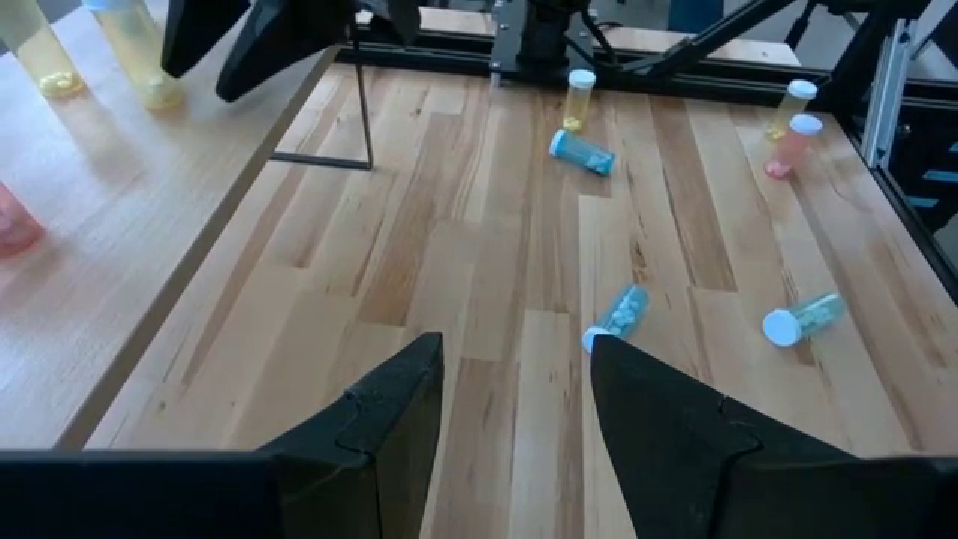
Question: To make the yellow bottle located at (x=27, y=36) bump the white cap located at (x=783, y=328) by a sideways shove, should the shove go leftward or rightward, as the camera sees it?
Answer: rightward

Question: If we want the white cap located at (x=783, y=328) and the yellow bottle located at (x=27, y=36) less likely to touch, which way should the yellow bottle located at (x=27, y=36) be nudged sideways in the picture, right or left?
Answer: left

